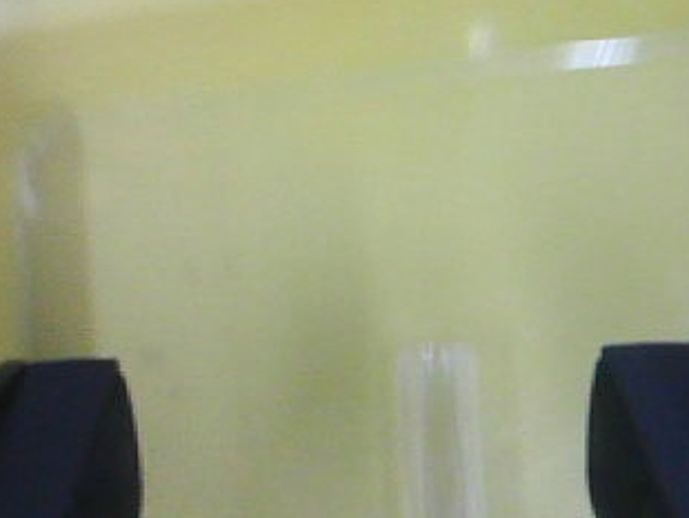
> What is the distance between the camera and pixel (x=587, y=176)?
236 millimeters.
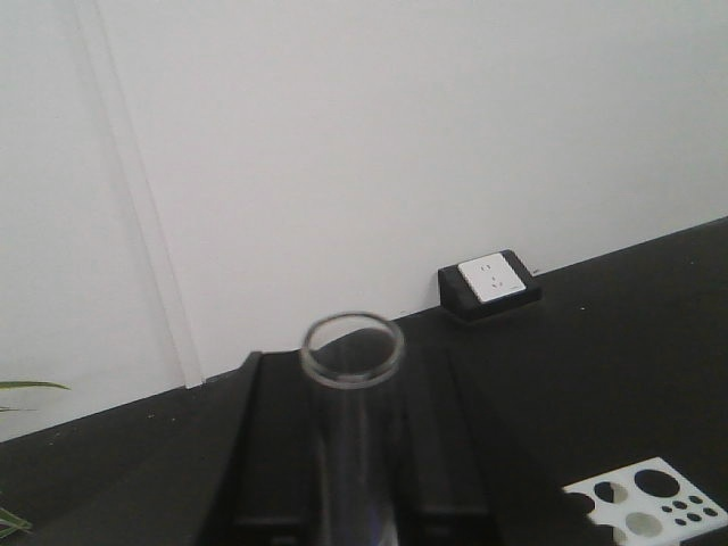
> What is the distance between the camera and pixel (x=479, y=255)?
990 millimeters.
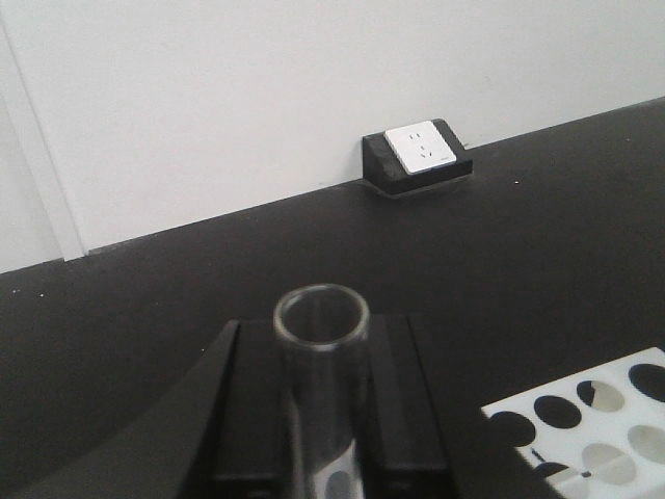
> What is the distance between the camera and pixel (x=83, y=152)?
631 millimeters.
